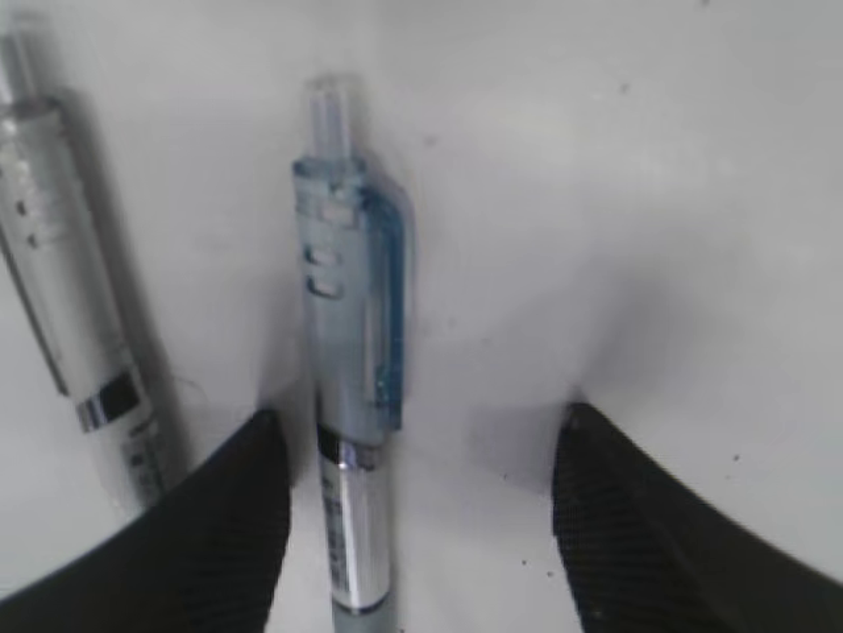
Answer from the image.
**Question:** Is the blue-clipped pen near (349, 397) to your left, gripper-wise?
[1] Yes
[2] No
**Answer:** [1]

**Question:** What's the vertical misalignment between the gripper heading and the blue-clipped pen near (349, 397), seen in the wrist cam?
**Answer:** 1.4 centimeters up

